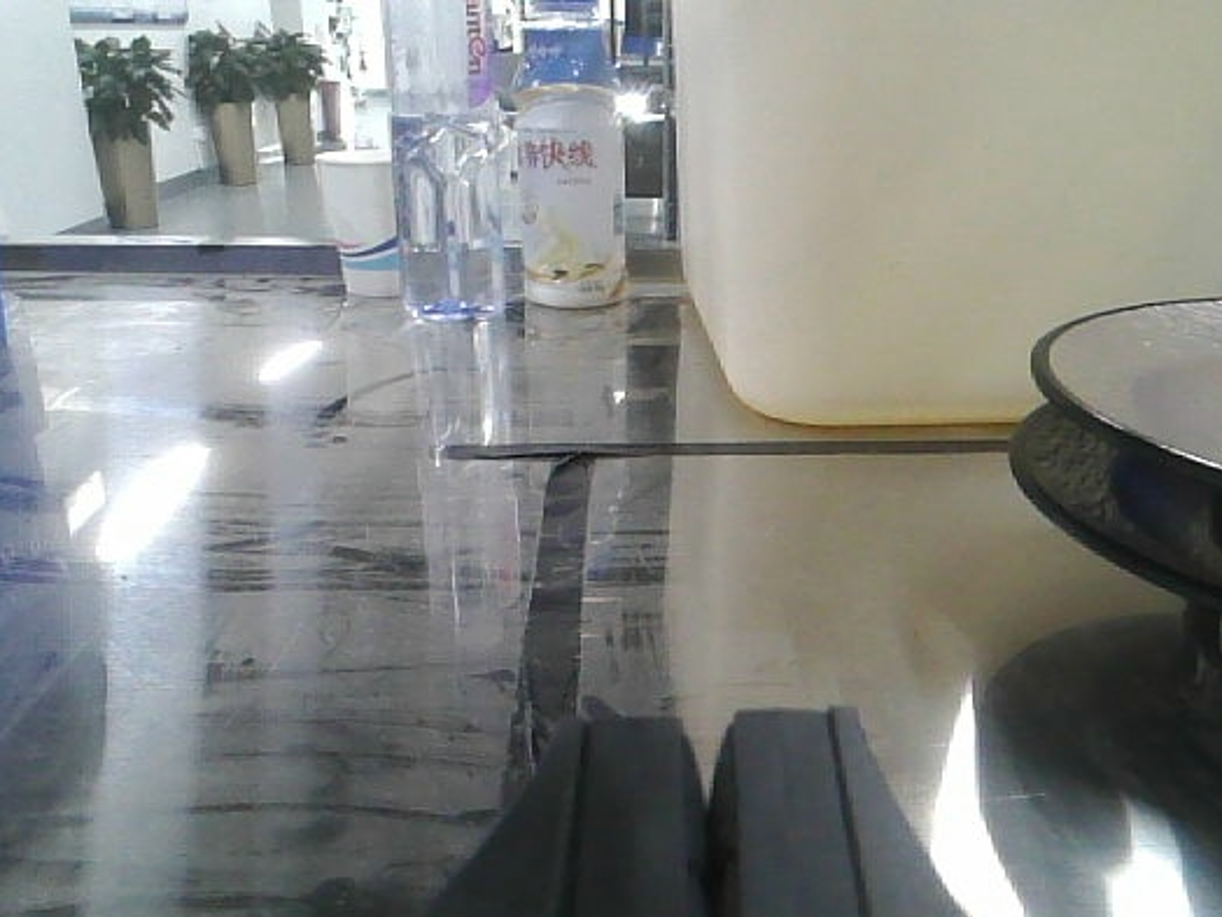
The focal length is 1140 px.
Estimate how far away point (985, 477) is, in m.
0.44
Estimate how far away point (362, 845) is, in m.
0.24
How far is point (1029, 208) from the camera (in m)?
0.45
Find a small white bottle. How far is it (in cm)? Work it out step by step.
Position in the image: (570, 129)
Endpoints: (516, 154), (621, 152)
Size in pixels = sqrt((621 - 516)**2 + (154 - 152)**2) = 105 px
True size ~ 6.1 cm
Depth = focal length * true size / size in pixels = 1140 * 6.1 / 105 = 66.2 cm
